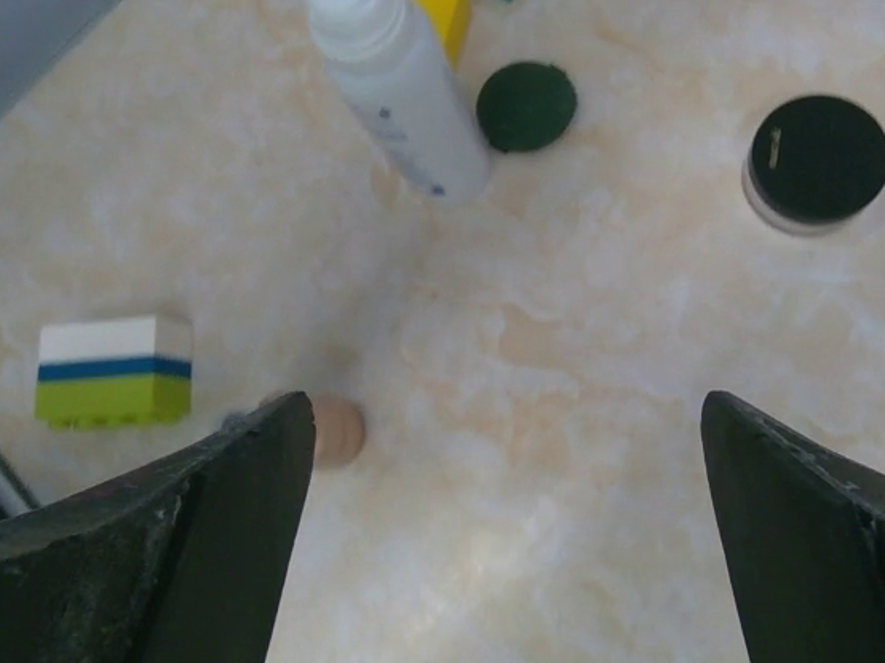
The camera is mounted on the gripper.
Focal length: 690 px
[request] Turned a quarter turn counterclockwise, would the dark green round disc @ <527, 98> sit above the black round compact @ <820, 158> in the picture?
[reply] no
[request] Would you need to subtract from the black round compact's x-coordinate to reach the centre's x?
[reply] yes
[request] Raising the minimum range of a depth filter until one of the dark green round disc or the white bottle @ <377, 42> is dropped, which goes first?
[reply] the white bottle
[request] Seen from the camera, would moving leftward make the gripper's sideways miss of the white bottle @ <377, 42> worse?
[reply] no
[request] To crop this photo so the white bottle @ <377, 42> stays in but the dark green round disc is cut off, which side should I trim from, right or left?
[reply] right
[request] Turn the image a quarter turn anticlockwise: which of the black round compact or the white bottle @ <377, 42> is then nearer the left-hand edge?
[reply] the white bottle
